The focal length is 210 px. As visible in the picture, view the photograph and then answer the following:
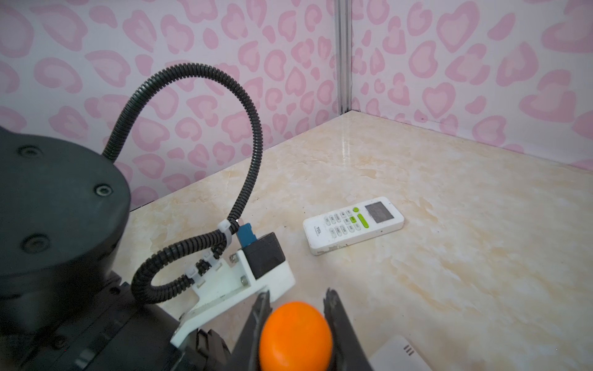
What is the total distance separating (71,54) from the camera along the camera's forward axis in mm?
374

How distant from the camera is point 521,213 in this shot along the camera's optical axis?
0.927 feet

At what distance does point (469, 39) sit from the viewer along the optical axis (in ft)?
1.326

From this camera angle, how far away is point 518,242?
0.832ft

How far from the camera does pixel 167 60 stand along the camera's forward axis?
0.448m

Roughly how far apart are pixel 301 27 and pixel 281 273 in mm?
620

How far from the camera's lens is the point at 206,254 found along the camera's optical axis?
15.6cm

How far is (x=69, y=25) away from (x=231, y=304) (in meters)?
0.531

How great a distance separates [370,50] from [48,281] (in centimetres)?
71.4

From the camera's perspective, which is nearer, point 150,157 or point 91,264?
point 91,264

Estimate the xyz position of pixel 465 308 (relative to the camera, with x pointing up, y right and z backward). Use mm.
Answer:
(-116, 173, -211)

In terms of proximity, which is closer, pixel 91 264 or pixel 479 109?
pixel 91 264

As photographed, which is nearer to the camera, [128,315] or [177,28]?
[128,315]

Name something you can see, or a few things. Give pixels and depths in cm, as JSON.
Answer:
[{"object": "screwdriver", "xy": [295, 334], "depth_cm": 6.6}]

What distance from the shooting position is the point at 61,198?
77 millimetres

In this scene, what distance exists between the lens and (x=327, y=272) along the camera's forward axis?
267 millimetres

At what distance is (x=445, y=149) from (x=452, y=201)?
0.154m

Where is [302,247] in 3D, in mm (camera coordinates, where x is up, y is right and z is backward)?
(-84, 11, -306)
